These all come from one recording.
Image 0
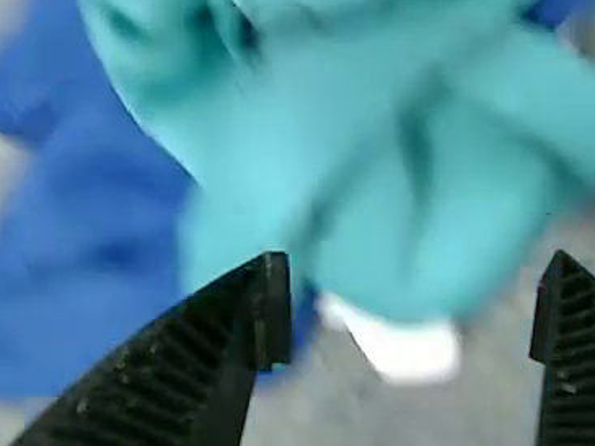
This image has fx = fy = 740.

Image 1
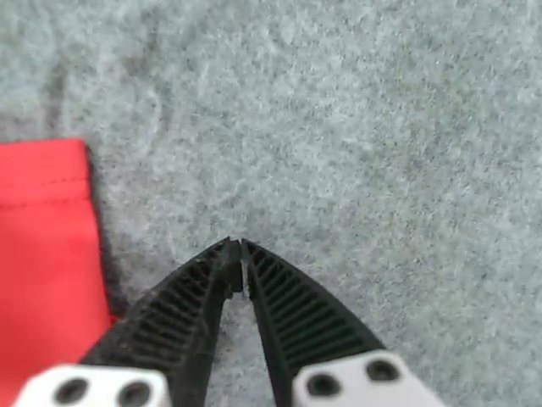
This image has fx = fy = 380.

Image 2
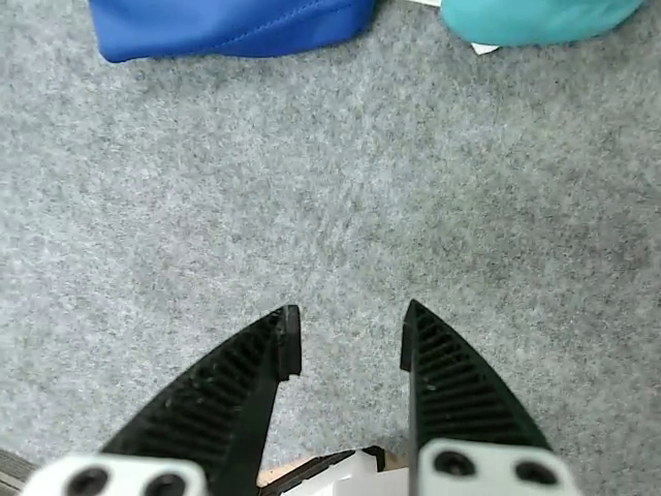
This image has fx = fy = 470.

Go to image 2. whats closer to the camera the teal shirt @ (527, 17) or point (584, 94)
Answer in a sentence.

The nearer to the camera, of the teal shirt @ (527, 17) and point (584, 94), is the teal shirt @ (527, 17).

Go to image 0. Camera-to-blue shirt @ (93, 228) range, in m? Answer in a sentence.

The image puts the blue shirt @ (93, 228) at a depth of 0.251 meters.

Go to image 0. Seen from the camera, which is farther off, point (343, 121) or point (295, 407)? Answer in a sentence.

Between point (343, 121) and point (295, 407), the greater distance from the camera belongs to point (295, 407).

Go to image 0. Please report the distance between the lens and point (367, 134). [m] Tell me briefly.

The camera sees point (367, 134) at a depth of 0.221 meters.

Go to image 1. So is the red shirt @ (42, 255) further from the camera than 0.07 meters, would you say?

yes

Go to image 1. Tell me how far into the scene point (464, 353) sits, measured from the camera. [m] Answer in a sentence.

Relative to the camera, point (464, 353) sits at a depth of 0.164 meters.

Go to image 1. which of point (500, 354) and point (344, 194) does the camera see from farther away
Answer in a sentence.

As for point (500, 354) and point (344, 194), the farther away is point (500, 354).

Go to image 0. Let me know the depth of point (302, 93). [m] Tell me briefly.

From the lens, point (302, 93) is about 0.218 meters away.

